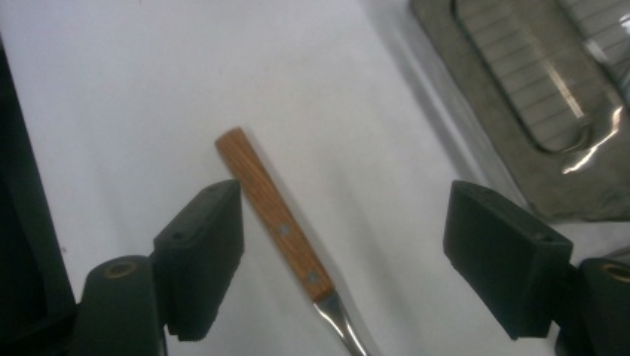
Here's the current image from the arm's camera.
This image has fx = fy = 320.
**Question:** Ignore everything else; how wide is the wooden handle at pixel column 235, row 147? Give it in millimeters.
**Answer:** 14 millimeters, roughly.

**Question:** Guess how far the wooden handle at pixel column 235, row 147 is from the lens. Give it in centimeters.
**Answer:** I'd estimate 17.0 centimeters.

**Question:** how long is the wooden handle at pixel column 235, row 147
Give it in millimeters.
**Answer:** 96 millimeters or so.

